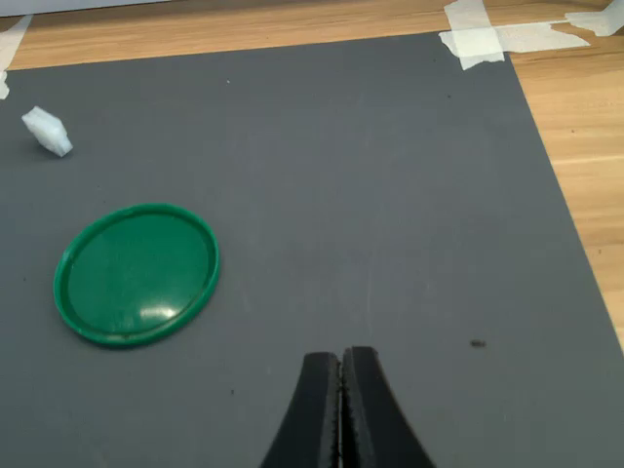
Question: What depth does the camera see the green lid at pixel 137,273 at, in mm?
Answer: 321 mm

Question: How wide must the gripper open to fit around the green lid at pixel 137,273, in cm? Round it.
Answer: 9 cm

